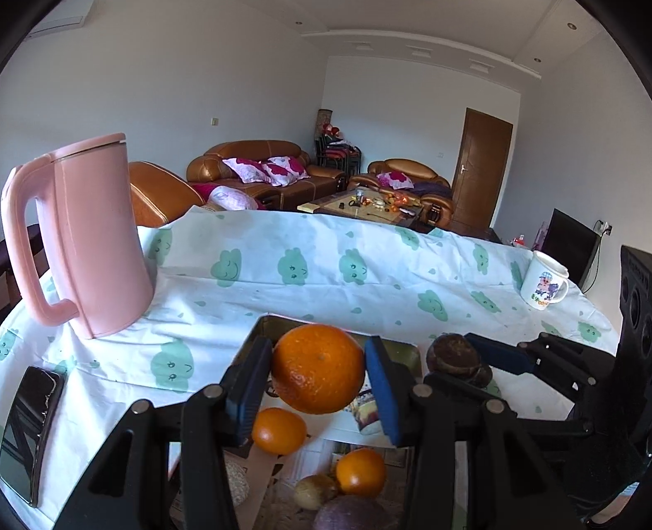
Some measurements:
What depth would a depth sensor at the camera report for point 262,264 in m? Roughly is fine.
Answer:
0.4
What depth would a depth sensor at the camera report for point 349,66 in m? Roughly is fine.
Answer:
3.6
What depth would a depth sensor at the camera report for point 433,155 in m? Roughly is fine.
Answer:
3.8
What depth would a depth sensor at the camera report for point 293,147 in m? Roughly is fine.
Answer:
3.4
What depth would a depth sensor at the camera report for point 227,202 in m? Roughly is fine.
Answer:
1.3
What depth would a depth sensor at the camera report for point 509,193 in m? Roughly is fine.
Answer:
3.3
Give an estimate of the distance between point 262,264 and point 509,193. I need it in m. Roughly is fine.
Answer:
4.4
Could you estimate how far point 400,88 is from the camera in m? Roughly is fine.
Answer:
3.5
